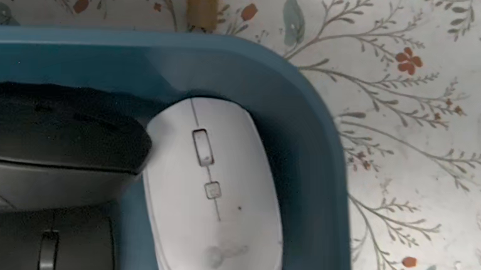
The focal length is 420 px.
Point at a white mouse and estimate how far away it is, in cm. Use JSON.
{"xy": [210, 184], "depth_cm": 18.7}
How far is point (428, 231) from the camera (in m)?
0.23
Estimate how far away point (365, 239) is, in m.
0.23
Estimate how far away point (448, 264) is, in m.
0.23
